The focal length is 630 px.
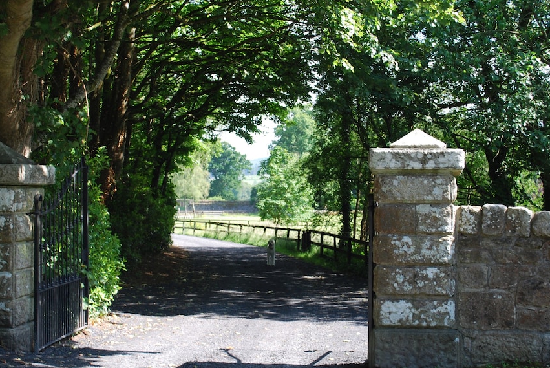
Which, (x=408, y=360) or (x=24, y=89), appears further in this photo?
(x=24, y=89)

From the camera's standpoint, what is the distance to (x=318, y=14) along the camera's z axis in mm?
10337

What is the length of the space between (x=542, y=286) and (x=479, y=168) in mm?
10907

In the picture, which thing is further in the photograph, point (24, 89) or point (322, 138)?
point (322, 138)

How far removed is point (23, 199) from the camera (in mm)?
6850

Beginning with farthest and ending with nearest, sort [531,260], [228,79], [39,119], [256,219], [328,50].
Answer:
1. [256,219]
2. [228,79]
3. [328,50]
4. [39,119]
5. [531,260]

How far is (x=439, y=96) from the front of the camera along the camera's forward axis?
533 inches

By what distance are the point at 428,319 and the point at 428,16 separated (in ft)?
17.8

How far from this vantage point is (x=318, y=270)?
1906 cm

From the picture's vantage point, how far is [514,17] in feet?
37.8

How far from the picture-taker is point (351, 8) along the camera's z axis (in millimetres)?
11341

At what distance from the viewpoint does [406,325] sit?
20.3 ft

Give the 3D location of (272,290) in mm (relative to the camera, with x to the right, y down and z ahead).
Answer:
(-57, 2427, 14459)

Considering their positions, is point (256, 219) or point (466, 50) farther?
point (256, 219)

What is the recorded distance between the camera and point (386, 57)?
11.0 m

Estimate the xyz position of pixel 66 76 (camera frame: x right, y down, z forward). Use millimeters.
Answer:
(-3665, -1891, 11167)

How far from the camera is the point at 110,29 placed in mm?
12068

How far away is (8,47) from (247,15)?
20.0ft

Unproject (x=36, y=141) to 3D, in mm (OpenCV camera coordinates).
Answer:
(-2960, -530, 7886)

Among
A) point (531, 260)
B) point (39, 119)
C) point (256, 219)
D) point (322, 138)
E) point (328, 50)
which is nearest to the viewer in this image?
point (531, 260)

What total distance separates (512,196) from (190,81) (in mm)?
9292

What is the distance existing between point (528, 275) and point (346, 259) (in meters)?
13.0

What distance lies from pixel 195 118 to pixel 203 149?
1294 cm
